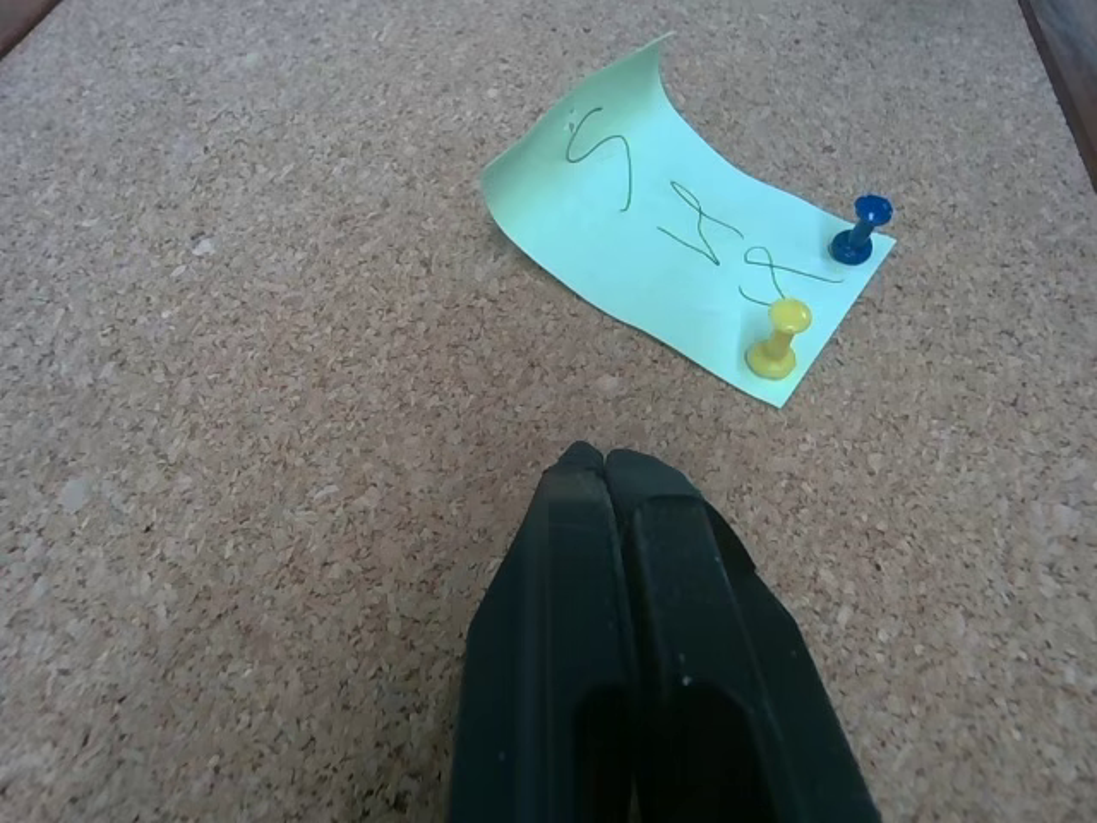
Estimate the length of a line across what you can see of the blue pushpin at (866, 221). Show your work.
Actual span: about 1.4 cm
Edges: (842, 262), (881, 197)
Span in the image = sqrt((881 - 842)^2 + (262 - 197)^2) = 76 px
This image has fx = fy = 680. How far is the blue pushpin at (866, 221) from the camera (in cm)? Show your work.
Distance = focal length * actual span / span in the image = 680 * 1.4 / 76 = 12.5 cm
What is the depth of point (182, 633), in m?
0.095
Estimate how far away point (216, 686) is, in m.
0.091
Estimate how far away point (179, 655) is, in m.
0.094
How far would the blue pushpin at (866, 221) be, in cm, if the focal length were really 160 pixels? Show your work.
Distance = focal length * actual span / span in the image = 160 * 1.4 / 76 = 2.9 cm
